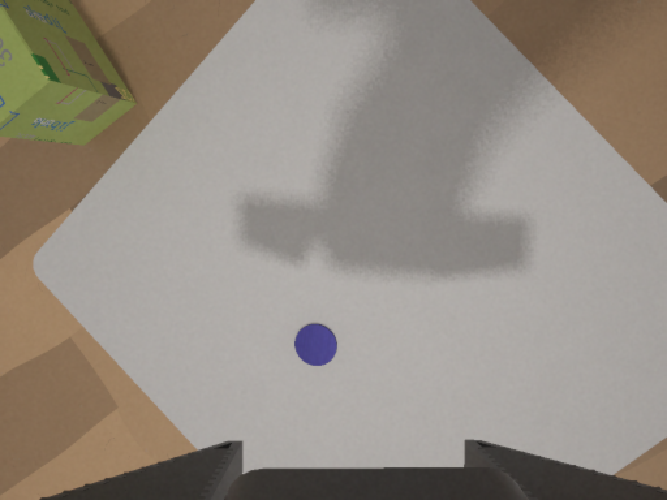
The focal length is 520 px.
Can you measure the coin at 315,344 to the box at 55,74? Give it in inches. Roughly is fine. 7 inches
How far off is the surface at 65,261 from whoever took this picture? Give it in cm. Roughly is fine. 30 centimetres
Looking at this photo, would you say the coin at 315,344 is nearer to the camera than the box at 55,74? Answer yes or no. no
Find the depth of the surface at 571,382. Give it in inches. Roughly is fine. 10 inches
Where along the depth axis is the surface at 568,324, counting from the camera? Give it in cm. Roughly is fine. 26 centimetres
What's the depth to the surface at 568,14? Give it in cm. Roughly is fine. 24 centimetres
